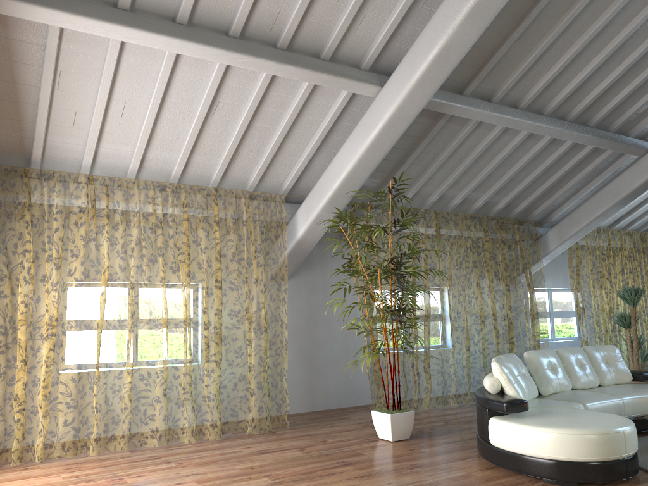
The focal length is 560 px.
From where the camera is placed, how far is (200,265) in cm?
1177

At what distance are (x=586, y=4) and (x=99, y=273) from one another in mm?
10572

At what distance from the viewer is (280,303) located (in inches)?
452

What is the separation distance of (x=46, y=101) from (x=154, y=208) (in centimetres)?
1477

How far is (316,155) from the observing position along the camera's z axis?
6.15 metres

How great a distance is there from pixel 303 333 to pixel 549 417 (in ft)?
11.9

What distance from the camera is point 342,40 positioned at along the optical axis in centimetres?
491

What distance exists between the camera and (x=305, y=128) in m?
5.74

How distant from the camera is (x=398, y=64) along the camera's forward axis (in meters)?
5.32

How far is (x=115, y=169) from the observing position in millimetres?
5531

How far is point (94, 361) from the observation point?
11.8m

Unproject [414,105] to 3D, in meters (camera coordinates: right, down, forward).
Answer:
(0.80, -1.22, 5.00)

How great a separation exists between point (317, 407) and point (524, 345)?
7.05 meters

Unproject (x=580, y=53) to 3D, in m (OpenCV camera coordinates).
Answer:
(2.67, -1.97, 5.84)

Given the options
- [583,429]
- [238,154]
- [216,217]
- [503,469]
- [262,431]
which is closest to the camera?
[583,429]

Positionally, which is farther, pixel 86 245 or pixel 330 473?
pixel 86 245

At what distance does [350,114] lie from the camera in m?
5.73

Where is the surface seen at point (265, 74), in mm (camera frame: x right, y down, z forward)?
(-514, -1481, 4929)

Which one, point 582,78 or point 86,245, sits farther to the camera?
point 86,245

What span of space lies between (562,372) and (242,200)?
7.96m

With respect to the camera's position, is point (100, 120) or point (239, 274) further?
point (239, 274)

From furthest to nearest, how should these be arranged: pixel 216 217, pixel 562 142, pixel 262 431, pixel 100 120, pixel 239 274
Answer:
pixel 216 217 > pixel 239 274 > pixel 262 431 > pixel 562 142 > pixel 100 120

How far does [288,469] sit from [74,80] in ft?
11.7
